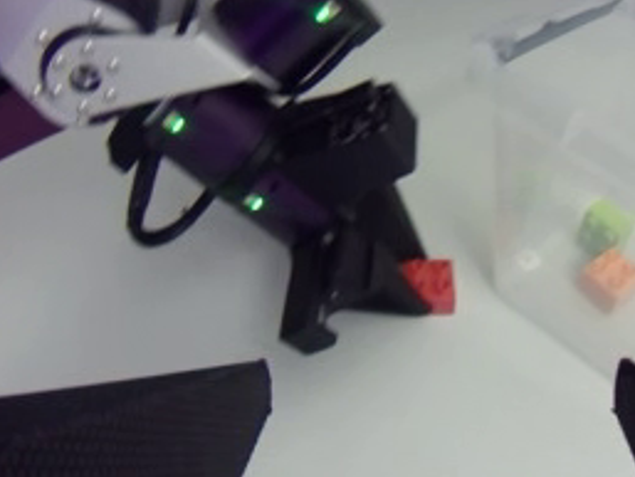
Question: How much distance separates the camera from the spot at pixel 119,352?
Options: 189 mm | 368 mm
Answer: 368 mm

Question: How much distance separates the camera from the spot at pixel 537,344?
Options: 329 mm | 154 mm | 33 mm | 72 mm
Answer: 329 mm

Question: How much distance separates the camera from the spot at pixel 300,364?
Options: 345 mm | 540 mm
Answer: 345 mm

